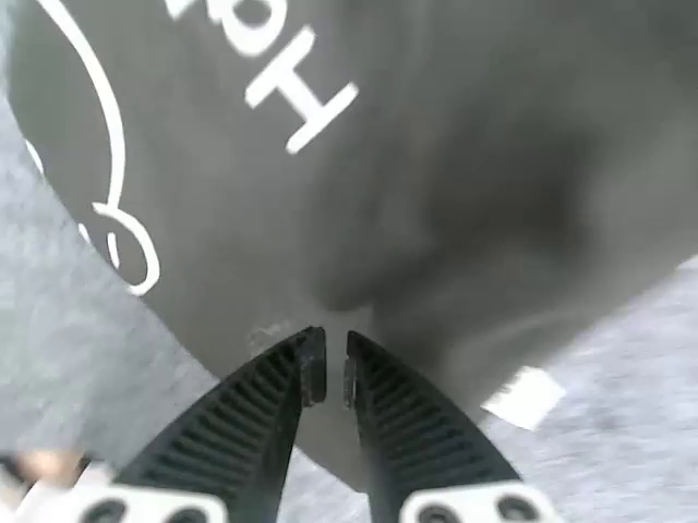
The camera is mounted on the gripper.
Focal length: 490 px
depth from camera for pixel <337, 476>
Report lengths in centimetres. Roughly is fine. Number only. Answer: 26
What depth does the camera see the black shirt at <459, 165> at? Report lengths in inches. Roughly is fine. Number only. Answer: 8
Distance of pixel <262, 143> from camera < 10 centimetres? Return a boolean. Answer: false
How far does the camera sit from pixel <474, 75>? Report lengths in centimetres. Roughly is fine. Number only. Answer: 18
